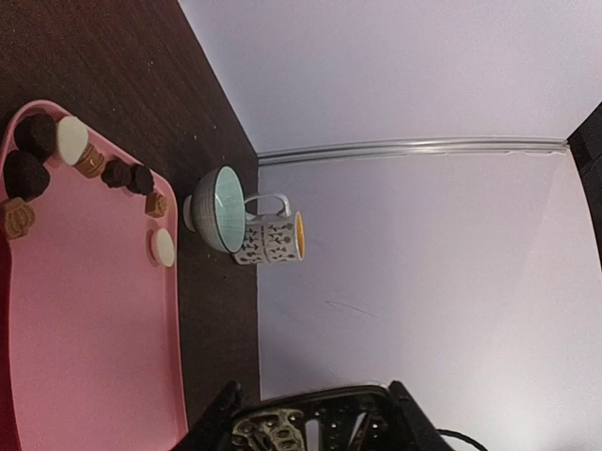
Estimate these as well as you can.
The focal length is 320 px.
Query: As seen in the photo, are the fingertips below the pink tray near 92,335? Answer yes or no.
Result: yes
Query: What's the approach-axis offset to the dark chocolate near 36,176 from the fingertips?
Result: about 3.1in
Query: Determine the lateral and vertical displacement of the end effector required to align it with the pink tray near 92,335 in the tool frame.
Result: 6.7in to the left and 2.6in down
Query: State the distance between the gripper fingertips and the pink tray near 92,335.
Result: about 7.9in
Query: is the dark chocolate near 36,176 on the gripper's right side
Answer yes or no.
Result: no
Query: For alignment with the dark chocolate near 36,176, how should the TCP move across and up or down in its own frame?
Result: 6.6in to the left and 2.4in up
